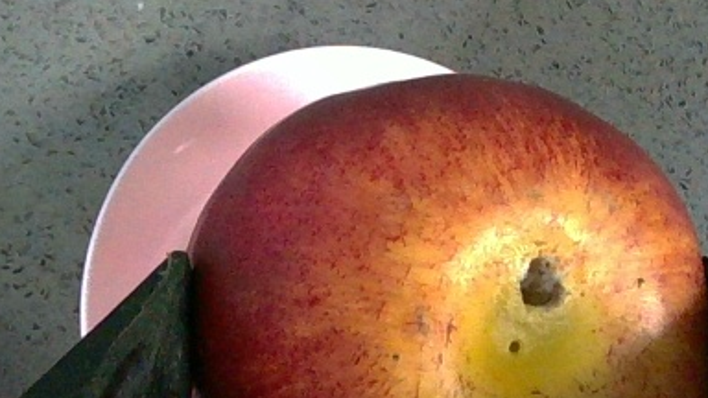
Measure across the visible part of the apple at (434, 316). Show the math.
Real size ≈ 6.5 cm
Edge pixels: (197, 319), (707, 313)
Size in the image = √((707 − 197)² + (319 − 313)²) = 510 px
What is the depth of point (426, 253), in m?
0.083
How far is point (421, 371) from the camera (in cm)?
8.0
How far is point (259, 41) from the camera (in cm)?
22.8
